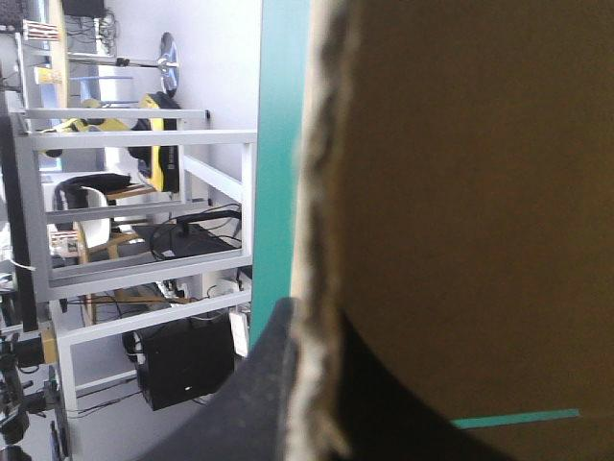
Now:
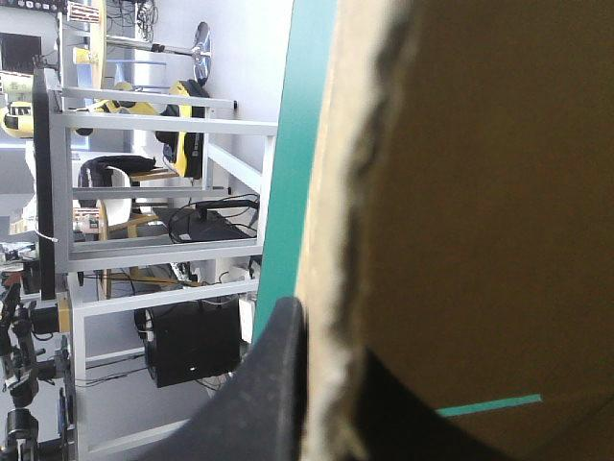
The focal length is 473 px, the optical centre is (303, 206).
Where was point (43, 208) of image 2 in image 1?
[17, 236]
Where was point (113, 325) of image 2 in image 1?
[101, 350]
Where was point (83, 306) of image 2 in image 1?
[69, 334]
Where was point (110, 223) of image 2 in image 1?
[90, 245]
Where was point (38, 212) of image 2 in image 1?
[12, 241]
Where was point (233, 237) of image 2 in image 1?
[218, 250]
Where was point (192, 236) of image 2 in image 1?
[175, 252]
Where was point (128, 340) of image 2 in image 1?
[118, 364]
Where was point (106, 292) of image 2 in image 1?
[92, 316]
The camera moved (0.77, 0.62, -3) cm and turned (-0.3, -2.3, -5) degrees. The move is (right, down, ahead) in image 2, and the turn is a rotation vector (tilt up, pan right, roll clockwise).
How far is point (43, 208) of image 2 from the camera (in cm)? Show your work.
In image 1: (17, 236)
Lens distortion: small
With the camera's turn undone = (17, 236) rotated by (0.3, 2.3, 5) degrees = (41, 209)
Parallax in x = 41 − 43 = -2 px, too small to triangulate
Estimated depth ≈ 162.7 cm
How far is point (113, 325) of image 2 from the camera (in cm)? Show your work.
In image 1: (101, 350)
Lens distortion: small
With the camera's turn undone = (101, 350) rotated by (0.3, 2.3, 5) degrees = (112, 328)
Parallax in y = 328 − 325 = 3 px, too small to triangulate
Estimated depth ≈ 280.8 cm
